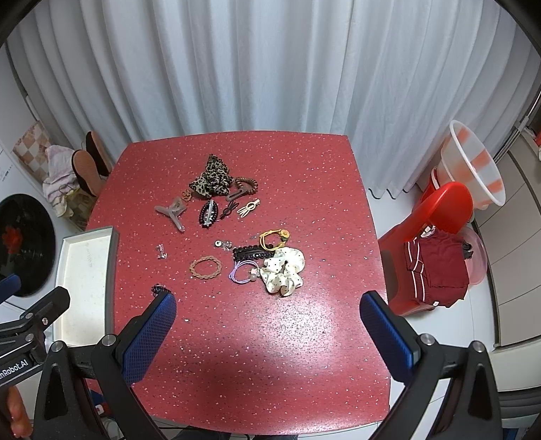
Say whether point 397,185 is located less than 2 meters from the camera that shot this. Yep
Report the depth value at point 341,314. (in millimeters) 356 millimeters
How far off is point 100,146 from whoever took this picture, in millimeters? 705 millimeters
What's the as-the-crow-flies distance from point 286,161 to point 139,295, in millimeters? 469 millimeters
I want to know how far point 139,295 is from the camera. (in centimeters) 36.7 centimeters
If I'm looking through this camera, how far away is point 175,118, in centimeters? 82.4 centimeters
